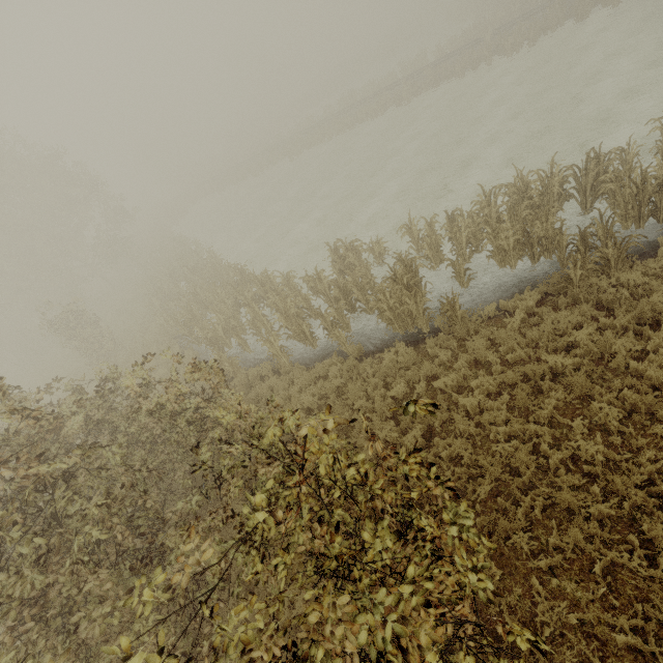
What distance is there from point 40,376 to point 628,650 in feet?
96.3

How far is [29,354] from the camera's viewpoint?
86.3 feet

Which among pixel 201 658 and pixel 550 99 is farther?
pixel 550 99

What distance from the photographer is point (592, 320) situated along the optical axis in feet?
24.9

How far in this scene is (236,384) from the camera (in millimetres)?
11578

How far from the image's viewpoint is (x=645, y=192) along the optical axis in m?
8.02

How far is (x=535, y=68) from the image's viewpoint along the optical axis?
21.0 metres

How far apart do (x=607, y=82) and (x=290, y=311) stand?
1883cm

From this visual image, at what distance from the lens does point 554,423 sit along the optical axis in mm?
6523

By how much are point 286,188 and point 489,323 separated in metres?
26.2

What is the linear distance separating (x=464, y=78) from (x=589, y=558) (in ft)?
104

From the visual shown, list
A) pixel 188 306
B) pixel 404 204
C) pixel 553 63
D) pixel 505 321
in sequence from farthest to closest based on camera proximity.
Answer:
pixel 553 63, pixel 404 204, pixel 188 306, pixel 505 321

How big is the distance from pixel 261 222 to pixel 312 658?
89.9ft

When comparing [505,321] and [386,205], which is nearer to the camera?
[505,321]

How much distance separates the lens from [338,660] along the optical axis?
2467 millimetres

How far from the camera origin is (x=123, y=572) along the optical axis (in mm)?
6082

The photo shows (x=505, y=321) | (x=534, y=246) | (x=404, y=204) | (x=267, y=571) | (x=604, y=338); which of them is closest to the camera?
(x=267, y=571)

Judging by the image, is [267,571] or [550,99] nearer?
[267,571]

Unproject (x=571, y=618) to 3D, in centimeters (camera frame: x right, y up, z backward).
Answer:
(334, -400, -462)

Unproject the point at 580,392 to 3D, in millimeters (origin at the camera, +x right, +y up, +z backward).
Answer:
(4920, -1197, -6547)
